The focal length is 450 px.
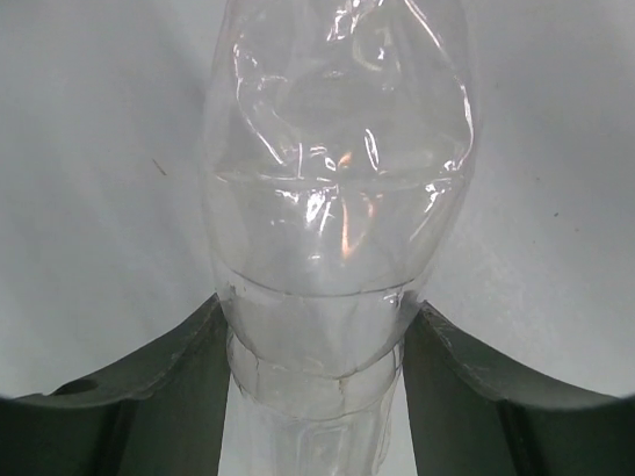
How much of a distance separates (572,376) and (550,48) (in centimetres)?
17.0

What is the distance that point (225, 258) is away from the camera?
8.37 inches

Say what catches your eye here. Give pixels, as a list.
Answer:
- clear unlabelled bottle [339,199]

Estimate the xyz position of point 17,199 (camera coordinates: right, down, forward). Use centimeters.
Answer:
(-13.9, -1.8, 21.1)

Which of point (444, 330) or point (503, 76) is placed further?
point (503, 76)

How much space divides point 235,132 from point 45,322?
12.4cm

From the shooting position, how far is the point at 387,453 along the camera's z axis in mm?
219

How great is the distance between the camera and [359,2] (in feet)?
0.708

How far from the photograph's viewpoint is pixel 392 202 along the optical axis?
0.221m

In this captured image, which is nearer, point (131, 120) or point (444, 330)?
point (444, 330)

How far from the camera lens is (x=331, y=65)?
21.5 centimetres

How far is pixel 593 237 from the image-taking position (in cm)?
23.1

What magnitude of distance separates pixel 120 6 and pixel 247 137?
3.45 inches

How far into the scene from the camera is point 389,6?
218 mm

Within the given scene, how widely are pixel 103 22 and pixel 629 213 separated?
0.915ft

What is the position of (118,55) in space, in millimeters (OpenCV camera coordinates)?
(-94, -86, 216)

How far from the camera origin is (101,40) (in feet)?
0.708
